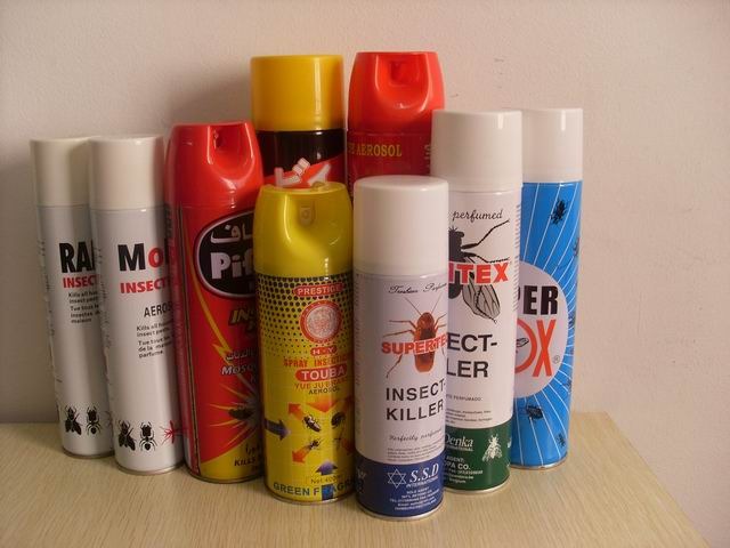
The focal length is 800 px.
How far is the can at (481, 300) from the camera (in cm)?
59.7
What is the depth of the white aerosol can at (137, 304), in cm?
63.0
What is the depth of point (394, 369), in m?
0.54
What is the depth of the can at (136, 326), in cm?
63.0
